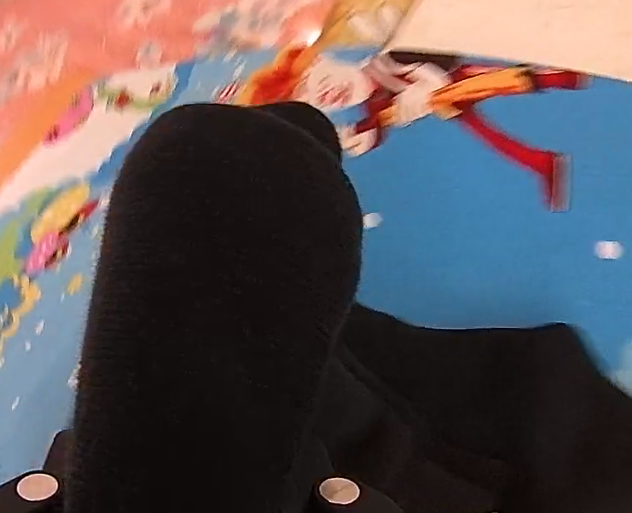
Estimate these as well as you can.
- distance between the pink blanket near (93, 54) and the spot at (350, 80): 512mm
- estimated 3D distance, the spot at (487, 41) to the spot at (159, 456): 535mm
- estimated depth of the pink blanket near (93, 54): 760mm
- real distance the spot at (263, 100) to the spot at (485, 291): 296mm
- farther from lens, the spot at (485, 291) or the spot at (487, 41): the spot at (487, 41)
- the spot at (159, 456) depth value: 60mm
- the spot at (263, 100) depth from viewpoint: 501mm
